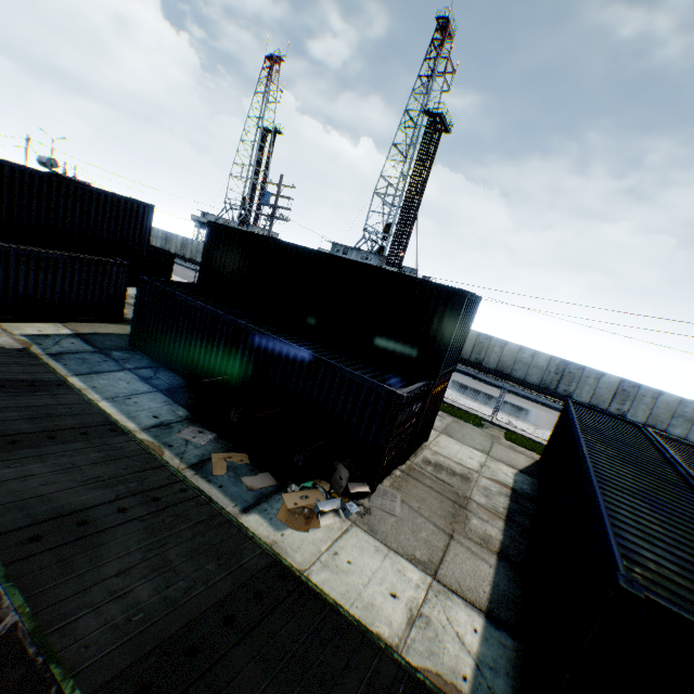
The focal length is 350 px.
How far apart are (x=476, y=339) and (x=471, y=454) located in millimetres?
19853

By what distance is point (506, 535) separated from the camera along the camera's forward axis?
9492 millimetres

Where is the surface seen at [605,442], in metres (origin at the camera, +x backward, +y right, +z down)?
(-10.20, 7.60, 2.82)

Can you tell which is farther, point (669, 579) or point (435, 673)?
point (435, 673)

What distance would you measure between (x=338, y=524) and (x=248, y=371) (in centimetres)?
574

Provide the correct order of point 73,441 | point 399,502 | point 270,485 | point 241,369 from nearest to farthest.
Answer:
point 73,441 → point 270,485 → point 399,502 → point 241,369

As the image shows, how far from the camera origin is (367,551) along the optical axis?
7562mm

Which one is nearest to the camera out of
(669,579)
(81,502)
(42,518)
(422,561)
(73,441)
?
(42,518)

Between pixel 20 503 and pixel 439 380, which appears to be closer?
pixel 20 503

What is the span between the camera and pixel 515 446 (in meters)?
16.1

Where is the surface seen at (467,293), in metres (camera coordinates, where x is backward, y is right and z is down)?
(-10.52, 3.67, -1.63)

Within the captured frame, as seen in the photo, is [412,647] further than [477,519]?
No

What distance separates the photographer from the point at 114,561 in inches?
82.1

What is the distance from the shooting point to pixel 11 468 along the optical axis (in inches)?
98.3

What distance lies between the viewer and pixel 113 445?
10.5 feet

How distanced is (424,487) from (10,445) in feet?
32.9

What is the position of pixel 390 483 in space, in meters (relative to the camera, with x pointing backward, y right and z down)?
(-10.36, 1.31, 4.06)

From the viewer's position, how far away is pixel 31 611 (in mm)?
1534

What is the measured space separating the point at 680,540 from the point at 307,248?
12557 mm

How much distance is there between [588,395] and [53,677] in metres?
33.6

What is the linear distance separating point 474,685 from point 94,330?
58.1ft

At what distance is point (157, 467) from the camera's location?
10.2ft

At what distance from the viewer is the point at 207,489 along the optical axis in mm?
8016
